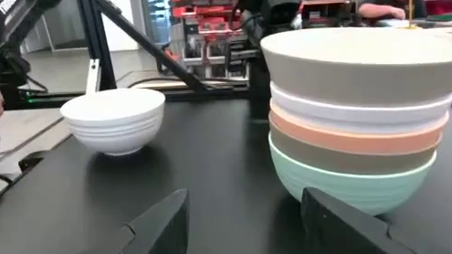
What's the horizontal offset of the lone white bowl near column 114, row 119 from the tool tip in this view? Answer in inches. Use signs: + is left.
+5.6
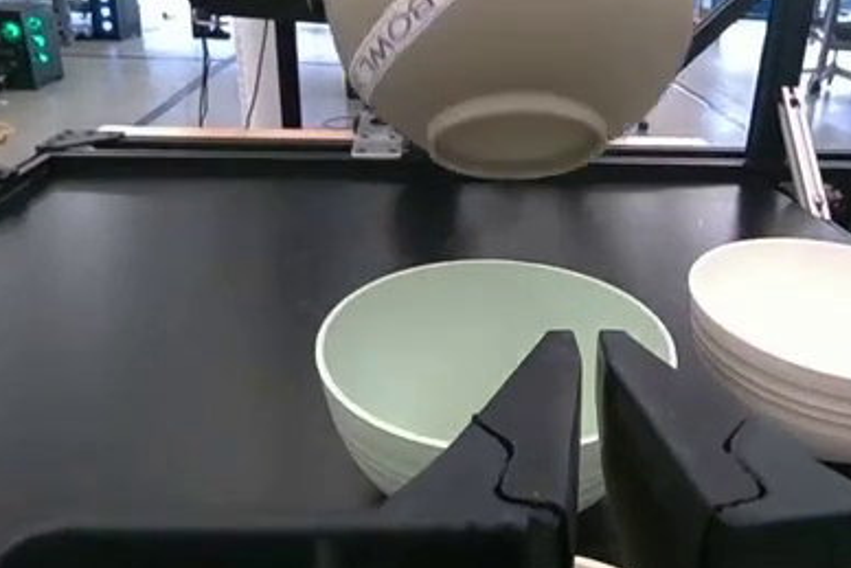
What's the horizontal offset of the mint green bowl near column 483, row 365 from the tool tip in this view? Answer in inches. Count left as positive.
+1.2
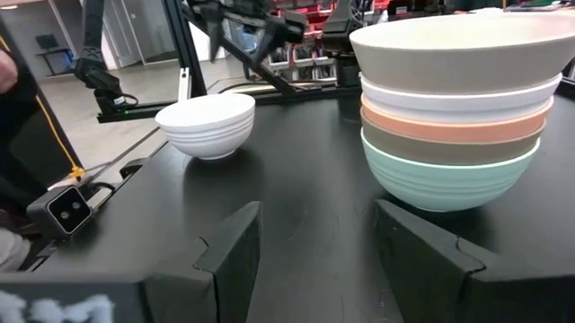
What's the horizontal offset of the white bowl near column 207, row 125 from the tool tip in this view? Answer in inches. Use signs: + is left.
+4.7
